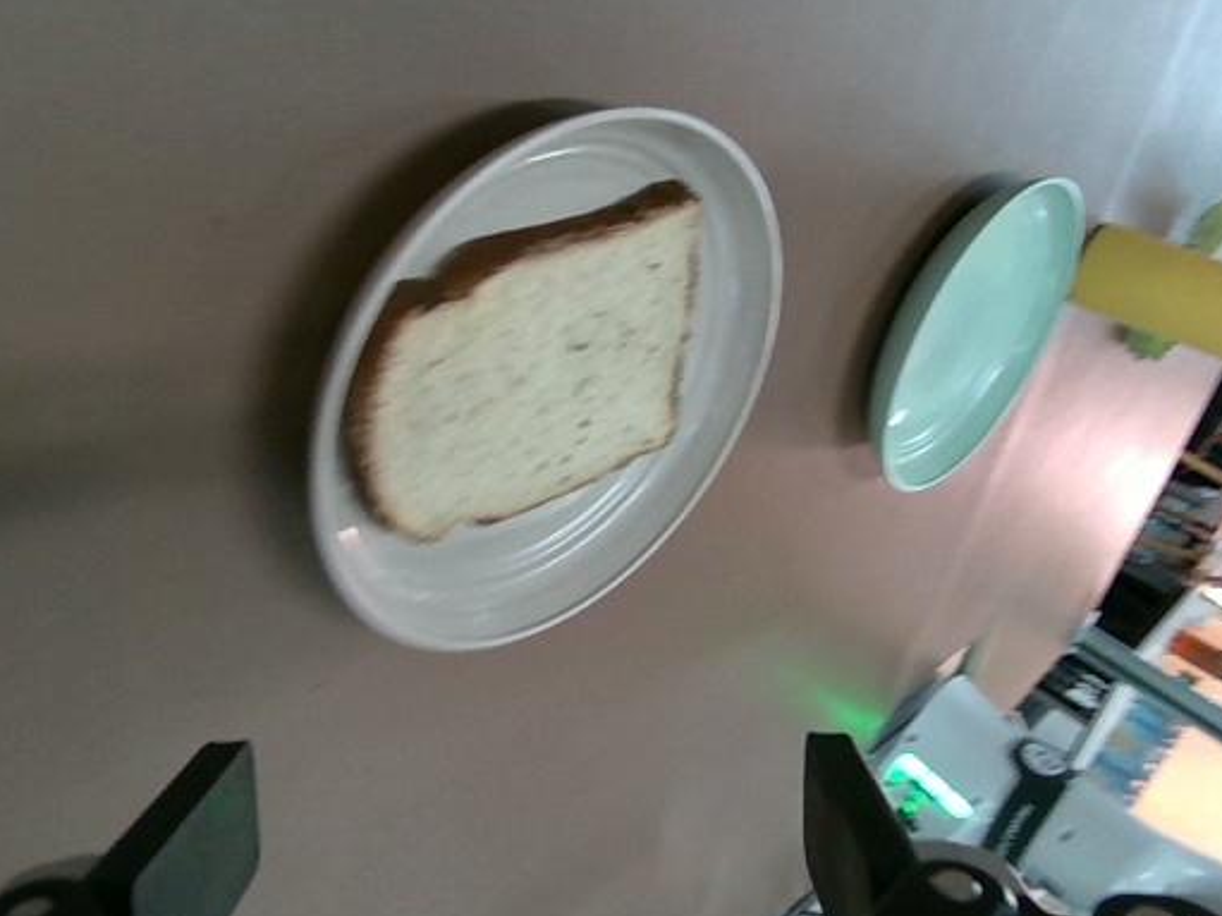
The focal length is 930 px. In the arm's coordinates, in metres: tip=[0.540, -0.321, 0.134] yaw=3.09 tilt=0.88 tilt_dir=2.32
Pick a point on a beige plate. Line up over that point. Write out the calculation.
Beige plate: at (744, 281)
Spot straight below the gripper: (210, 405)
Offset right in the image ≈ 0.198 m
Offset up in the image ≈ -0.031 m (measured in the arm's xy plane; from this camera angle, the point appears above the landing spot)
Image right, in the arm's axes = (cos(yaw), sin(yaw)) = (cos(3.09), sin(3.09)) = (-0.999, 0.052)
Image up, in the arm's axes = (-sin(yaw), cos(yaw)) = (-0.052, -0.999)
Move = offset right × image right + offset up × image up = 0.198 × (-0.999, 0.052) + (-0.031) × (-0.052, -0.999) = (-0.196, 0.041) m
Goal = tip + move = (0.540, -0.321) + (-0.196, 0.041) = (0.344, -0.280) m
Length of the move = √((-0.196)² + 0.041²) = 0.200 m
Already lined up (within 0.02 m)? 0.200 ≥ 0.02, so no
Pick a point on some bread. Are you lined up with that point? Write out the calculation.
Bread: at (529, 369)
Spot straight below the gripper: (210, 405)
Offset right in the image ≈ 0.094 m
Offset up in the image ≈ -0.024 m (measured in the arm's xy plane; from this camera angle, the point appears above the landing spot)
Image right, in the arm's axes = (cos(yaw), sin(yaw)) = (cos(3.09), sin(3.09)) = (-0.999, 0.052)
Image up, in the arm's axes = (-sin(yaw), cos(yaw)) = (-0.052, -0.999)
Move = offset right × image right + offset up × image up = 0.094 × (-0.999, 0.052) + (-0.024) × (-0.052, -0.999) = (-0.093, 0.029) m
Goal = tip + move = (0.540, -0.321) + (-0.093, 0.029) = (0.447, -0.292) m
Length of the move = √((-0.093)² + 0.029²) = 0.097 m
Lined up (within 0.02 m)? 0.097 ≥ 0.02, so no
